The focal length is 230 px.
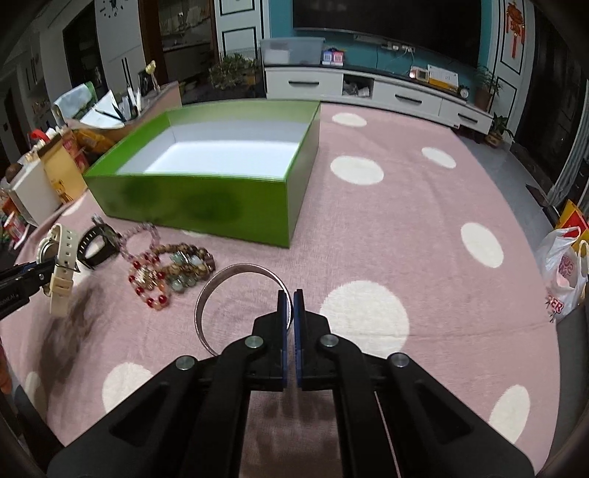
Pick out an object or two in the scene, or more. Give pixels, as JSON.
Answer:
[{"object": "plastic bag", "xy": [563, 265]}, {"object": "silver bangle", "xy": [236, 268]}, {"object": "white watch", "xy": [61, 265]}]

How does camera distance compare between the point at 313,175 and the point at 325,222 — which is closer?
the point at 325,222

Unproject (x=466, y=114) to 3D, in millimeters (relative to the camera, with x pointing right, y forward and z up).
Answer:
(1492, 1274, 1064)

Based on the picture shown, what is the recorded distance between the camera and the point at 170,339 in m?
0.149

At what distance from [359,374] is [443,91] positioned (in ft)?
6.847

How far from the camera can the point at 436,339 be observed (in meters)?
0.142

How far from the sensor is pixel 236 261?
0.197m

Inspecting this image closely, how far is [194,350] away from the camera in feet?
0.475

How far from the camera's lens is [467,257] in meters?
0.190

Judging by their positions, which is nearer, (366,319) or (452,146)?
(366,319)

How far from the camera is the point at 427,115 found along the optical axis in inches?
55.44

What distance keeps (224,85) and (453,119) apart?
198.8 cm

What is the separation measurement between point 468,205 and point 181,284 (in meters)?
0.358

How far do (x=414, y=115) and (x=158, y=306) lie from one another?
2010 mm

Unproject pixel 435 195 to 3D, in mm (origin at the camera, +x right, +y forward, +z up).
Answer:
(191, 254, 58)

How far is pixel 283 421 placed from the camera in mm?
113

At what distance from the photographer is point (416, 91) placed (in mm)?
1285

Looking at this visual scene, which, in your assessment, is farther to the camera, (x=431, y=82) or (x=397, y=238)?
(x=431, y=82)
